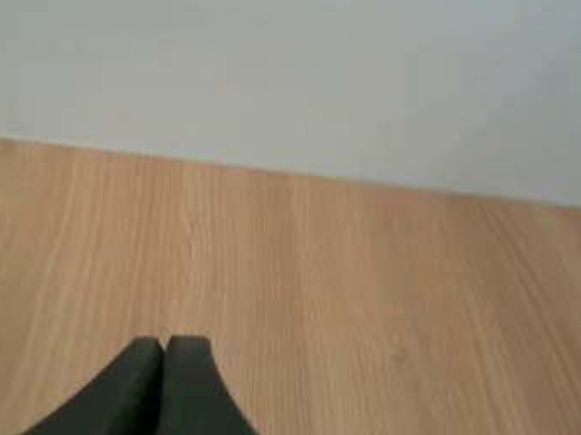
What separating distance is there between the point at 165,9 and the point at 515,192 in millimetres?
316

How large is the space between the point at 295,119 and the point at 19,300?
0.753 ft

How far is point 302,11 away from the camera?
1.413ft

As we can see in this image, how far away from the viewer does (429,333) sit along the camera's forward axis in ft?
1.417

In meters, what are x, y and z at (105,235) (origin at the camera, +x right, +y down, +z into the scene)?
(-0.122, 0.012, 0.431)

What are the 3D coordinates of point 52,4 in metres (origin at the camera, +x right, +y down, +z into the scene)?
(-0.154, -0.138, 0.413)

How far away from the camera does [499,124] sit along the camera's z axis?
50.6 centimetres

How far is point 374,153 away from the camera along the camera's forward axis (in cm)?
51.5

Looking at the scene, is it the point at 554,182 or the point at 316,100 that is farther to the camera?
the point at 554,182

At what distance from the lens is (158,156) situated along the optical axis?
0.501m

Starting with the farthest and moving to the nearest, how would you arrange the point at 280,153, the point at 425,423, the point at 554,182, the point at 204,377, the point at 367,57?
the point at 554,182 > the point at 280,153 > the point at 367,57 > the point at 425,423 > the point at 204,377

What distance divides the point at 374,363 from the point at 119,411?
334 millimetres

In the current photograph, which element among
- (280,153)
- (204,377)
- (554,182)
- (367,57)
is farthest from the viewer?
(554,182)

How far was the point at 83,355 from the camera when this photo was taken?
364 mm

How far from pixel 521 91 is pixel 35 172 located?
354mm

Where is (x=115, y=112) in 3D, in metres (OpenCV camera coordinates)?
(-0.128, -0.077, 0.474)

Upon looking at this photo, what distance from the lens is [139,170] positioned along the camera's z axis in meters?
0.485

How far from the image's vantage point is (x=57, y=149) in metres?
0.482

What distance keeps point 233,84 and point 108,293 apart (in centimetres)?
17.0

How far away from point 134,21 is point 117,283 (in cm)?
17.1

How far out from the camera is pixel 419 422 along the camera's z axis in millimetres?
382

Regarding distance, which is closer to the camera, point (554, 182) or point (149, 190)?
point (149, 190)

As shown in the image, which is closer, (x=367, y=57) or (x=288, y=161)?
(x=367, y=57)
